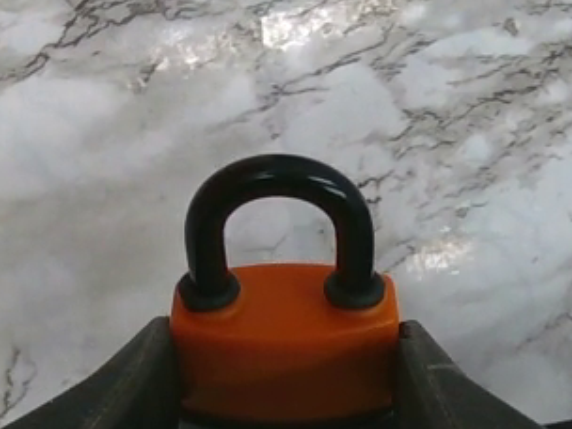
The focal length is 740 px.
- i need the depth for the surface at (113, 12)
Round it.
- 22 cm
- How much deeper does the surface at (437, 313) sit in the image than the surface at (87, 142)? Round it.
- 4 cm
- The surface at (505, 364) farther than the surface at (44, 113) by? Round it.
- 6 cm
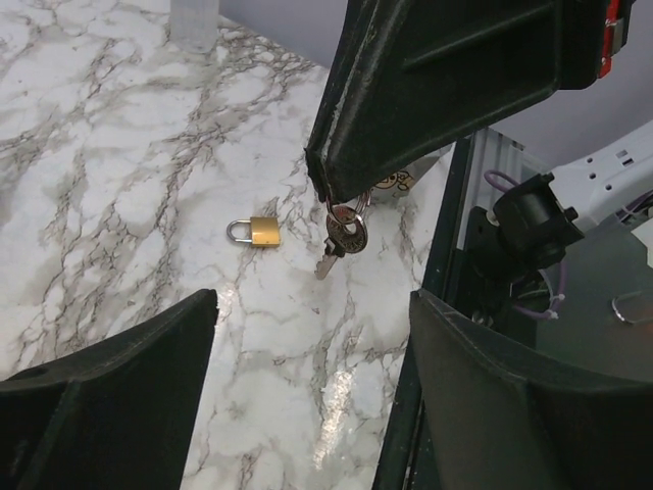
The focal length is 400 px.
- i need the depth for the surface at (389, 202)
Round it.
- 55 cm
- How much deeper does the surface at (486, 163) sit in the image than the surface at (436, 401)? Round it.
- 55 cm
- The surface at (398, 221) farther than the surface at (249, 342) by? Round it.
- 15 cm
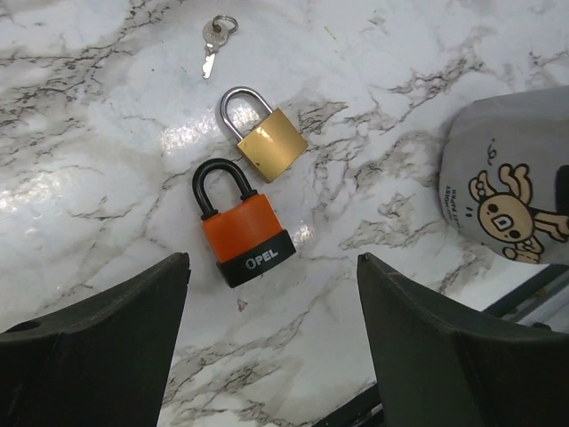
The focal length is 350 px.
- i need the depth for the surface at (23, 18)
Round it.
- 17 cm
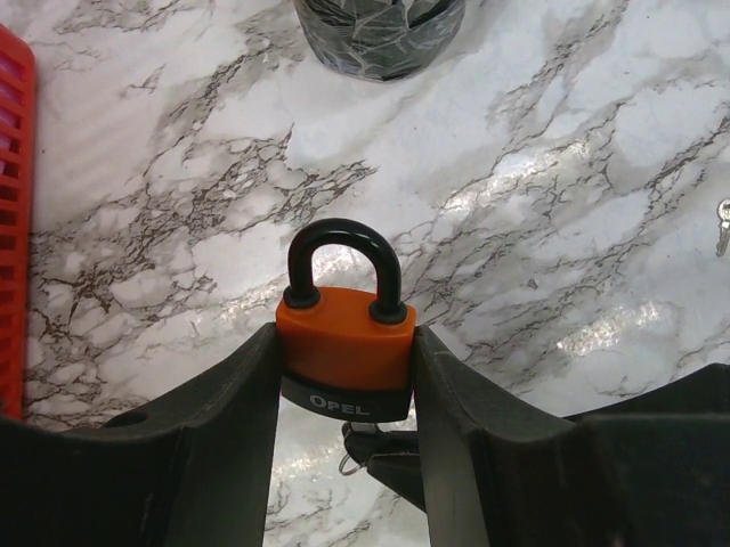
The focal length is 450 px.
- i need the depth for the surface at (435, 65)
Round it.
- 27 cm
